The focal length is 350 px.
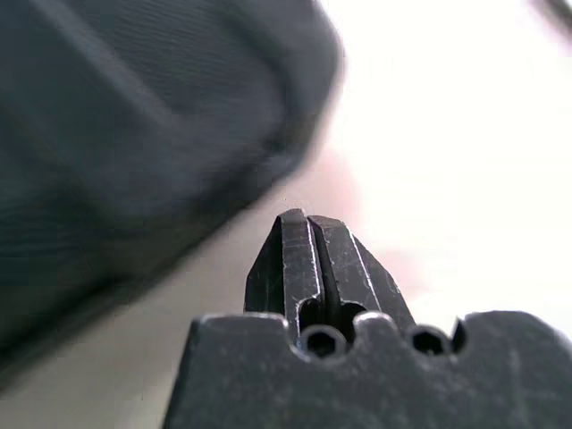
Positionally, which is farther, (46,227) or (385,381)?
(46,227)

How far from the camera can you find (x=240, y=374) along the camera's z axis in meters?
0.044

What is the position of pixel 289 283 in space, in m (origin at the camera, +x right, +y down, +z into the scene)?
(0.001, 0.013, 0.065)

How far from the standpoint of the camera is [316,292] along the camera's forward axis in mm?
64

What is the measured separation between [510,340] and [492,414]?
0.039ft

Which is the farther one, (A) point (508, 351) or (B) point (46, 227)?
(B) point (46, 227)

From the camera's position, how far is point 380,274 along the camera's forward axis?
0.069m

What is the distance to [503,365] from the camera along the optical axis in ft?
0.146

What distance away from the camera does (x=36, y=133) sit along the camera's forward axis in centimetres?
7.1

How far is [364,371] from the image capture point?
45mm

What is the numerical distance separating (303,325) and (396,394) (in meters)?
0.023

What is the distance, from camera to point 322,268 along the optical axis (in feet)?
0.234

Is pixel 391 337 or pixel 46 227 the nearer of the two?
pixel 391 337

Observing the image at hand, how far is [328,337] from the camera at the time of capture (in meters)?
0.052

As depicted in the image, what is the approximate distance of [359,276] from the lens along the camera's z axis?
0.068m

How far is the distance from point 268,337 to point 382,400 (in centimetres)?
1.6

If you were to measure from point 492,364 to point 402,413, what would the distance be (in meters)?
0.014

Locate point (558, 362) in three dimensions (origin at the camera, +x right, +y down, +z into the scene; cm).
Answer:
(3.5, 1.9, 4.5)

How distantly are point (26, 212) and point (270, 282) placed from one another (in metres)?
0.051

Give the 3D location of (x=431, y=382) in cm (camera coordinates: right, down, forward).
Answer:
(1.8, 2.1, 4.3)
